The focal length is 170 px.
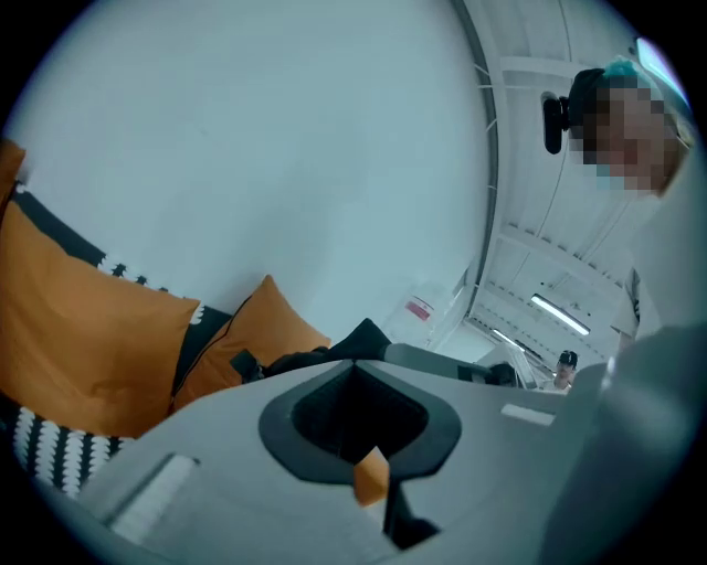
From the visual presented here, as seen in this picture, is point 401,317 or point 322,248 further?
point 401,317

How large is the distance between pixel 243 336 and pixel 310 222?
1.245ft

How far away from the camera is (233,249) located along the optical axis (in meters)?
0.384

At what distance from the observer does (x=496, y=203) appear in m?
1.431

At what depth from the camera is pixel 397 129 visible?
1.610 feet

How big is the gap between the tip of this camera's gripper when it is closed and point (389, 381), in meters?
0.035

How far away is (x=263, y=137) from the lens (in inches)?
11.63

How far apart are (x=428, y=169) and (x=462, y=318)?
237.56 inches

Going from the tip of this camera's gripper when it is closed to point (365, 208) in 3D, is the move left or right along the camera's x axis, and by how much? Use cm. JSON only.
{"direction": "right", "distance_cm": 3.6}

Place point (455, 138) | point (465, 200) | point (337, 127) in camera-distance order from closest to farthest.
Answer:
point (337, 127) → point (455, 138) → point (465, 200)

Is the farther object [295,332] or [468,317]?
[468,317]

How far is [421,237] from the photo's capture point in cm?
94.0

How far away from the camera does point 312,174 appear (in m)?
0.419

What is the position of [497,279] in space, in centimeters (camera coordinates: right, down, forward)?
(303.4, -2.1, 285.5)

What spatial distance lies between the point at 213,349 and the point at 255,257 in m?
0.274

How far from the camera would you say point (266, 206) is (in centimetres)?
38.9

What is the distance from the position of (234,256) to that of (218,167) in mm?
229

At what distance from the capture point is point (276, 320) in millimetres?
448

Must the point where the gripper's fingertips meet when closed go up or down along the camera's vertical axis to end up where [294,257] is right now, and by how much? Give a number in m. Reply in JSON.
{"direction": "up", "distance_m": 0.127}

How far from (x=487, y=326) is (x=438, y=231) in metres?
5.822

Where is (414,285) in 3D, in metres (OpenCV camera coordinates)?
(0.455, 0.034, 1.187)

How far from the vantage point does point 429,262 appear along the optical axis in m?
1.168

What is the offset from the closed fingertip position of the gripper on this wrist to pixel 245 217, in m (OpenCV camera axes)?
(-0.283, -0.215, 0.259)

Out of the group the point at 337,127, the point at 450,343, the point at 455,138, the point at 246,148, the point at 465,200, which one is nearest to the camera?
the point at 246,148

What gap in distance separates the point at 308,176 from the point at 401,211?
46.5cm

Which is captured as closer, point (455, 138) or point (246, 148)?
point (246, 148)

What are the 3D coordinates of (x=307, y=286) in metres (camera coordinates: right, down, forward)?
(-0.168, 0.021, 0.600)
